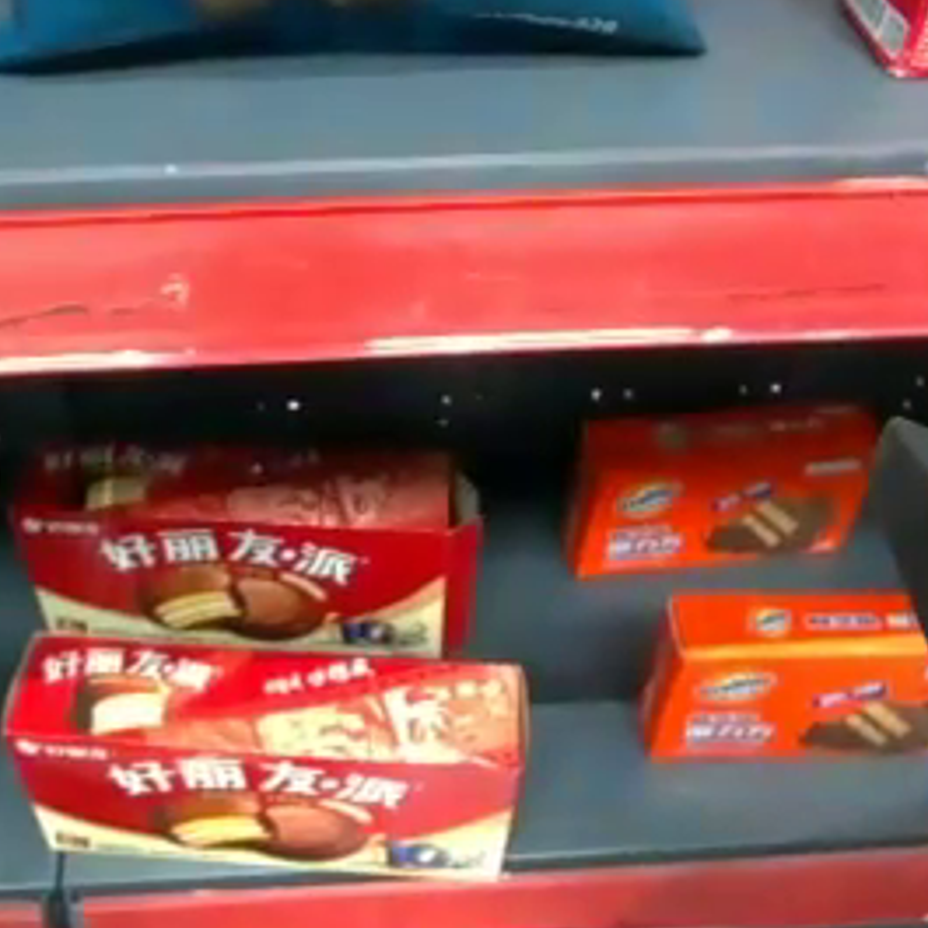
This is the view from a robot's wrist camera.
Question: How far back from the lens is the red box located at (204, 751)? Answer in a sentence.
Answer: Looking through the camera, the red box located at (204, 751) is about 0.522 meters away.

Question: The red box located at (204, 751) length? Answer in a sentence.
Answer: The actual length of the red box located at (204, 751) is close to 0.234 meters.

